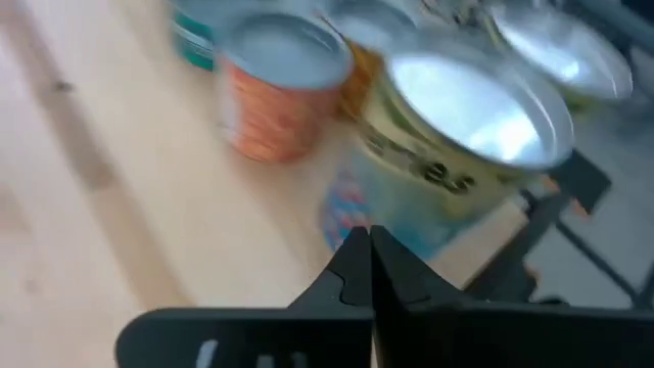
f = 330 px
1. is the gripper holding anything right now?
No, the dark gripper fingers look closed together with nothing visible between them.
2. Camera-to-point (84, 225) range?
Around 29.0 cm.
3. Give me the depth of the orange can at (281, 92).
The camera is 16.1 cm from the orange can at (281, 92).
4. Find the depth of the big yellow-and-blue can at (460, 142).
Approximately 10.7 cm.
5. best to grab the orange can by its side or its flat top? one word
Side
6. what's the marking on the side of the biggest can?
It has dark lettering on a yellowish band, partly cut off and ending in what looks like "es".
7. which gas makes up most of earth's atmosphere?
Nitrogen
8. point (564, 84) vs point (125, 320), which is further away
Point (125, 320) sits farther back.
